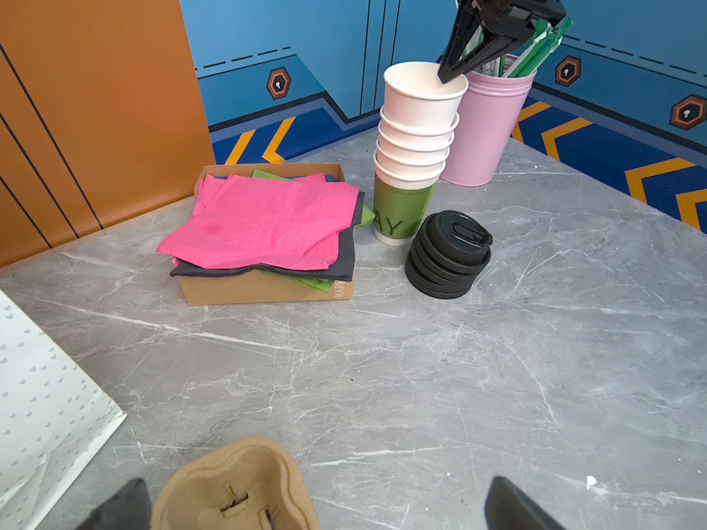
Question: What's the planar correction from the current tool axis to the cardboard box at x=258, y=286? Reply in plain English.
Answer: Go 6.7 cm left and 8.1 cm down.

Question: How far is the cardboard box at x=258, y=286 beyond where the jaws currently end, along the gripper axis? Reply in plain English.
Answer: 30.9 cm more.

